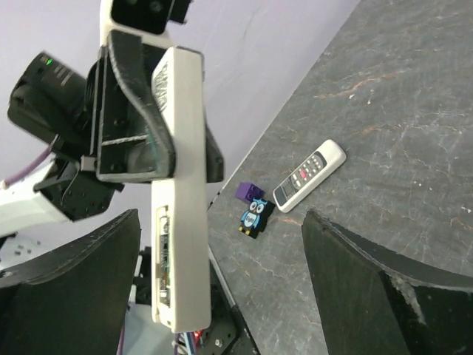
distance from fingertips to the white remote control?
About 0.373m.
